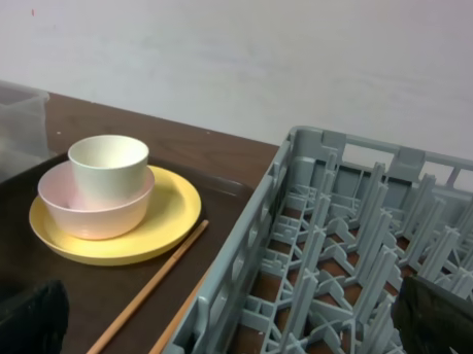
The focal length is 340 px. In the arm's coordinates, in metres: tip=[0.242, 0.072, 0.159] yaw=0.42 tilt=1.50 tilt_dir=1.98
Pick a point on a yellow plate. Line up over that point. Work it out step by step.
Yellow plate: pixel (162, 220)
Spot straight below the gripper: below the image
Gap right in the image ≈ -0.063 m
Gap up in the image ≈ 0.252 m
Image right, in the arm's axes = (cos(yaw), sin(yaw)) = (cos(0.42), sin(0.42)) = (0.913, 0.408)
Image up, in the arm's axes = (-sin(yaw), cos(yaw)) = (-0.408, 0.913)
Move = gap right × image right + gap up × image up = -0.063 × (0.913, 0.408) + 0.252 × (-0.408, 0.913) = (-0.160, 0.204) m
New position = tip + move = (0.242, 0.072) + (-0.160, 0.204) = (0.082, 0.276) m
Length of the move = √((-0.160)² + 0.204²) = 0.259 m
Lined up before the move (within 0.02 m)? 0.259 ≥ 0.02, so no
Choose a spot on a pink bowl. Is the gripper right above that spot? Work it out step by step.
Pink bowl: pixel (96, 215)
Spot straight below the gripper: below the image
Gap right in the image ≈ -0.116 m
Gap up in the image ≈ 0.199 m
Image right, in the arm's axes = (cos(yaw), sin(yaw)) = (cos(0.42), sin(0.42)) = (0.913, 0.408)
Image up, in the arm's axes = (-sin(yaw), cos(yaw)) = (-0.408, 0.913)
Move = gap right × image right + gap up × image up = -0.116 × (0.913, 0.408) + 0.199 × (-0.408, 0.913) = (-0.187, 0.134) m
New position = tip + move = (0.242, 0.072) + (-0.187, 0.134) = (0.055, 0.206) m
Length of the move = √((-0.187)² + 0.134²) = 0.230 m
Lined up (within 0.02 m)? 0.230 ≥ 0.02, so no
